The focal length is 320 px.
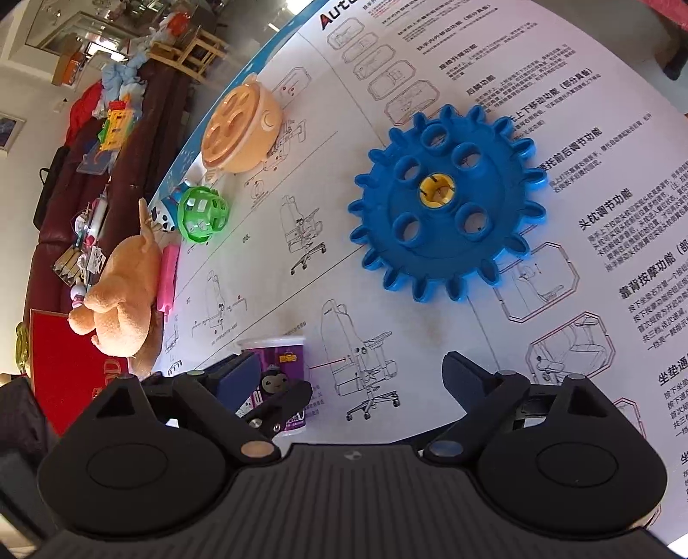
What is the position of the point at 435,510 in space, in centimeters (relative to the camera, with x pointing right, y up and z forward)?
(1.3, -3.8, 4.2)

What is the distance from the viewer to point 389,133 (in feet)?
0.658

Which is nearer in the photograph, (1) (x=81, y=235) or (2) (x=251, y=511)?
(2) (x=251, y=511)

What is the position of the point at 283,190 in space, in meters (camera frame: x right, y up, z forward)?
(-0.064, 0.078, 0.277)

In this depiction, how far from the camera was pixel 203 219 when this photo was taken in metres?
0.297

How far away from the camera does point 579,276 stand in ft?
0.421

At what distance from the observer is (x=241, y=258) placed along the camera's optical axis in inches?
11.68

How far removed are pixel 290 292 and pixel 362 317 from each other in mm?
71

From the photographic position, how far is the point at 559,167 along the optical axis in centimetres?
14.2

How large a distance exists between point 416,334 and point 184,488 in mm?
150

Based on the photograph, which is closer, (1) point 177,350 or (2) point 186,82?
(1) point 177,350

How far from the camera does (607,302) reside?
4.61 inches

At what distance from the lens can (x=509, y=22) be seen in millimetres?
167

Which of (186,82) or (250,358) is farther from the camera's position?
(186,82)

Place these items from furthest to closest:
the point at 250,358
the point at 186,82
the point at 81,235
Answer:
the point at 186,82 > the point at 81,235 > the point at 250,358

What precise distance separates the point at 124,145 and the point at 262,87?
1939 mm

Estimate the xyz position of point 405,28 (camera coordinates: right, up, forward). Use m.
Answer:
(0.047, 0.227, 0.228)

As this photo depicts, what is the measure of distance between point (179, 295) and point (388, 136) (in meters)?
0.326

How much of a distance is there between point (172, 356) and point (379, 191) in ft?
1.128

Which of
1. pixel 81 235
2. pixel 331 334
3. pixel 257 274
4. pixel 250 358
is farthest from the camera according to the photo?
pixel 81 235

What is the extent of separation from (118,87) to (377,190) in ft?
8.963

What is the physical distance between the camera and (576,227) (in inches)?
5.24

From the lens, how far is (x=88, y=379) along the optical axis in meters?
0.405
